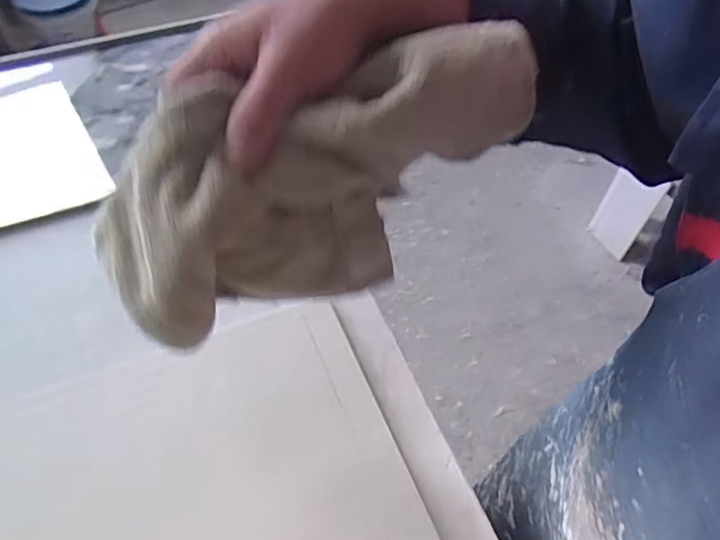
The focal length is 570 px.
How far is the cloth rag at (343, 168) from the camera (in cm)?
35.7
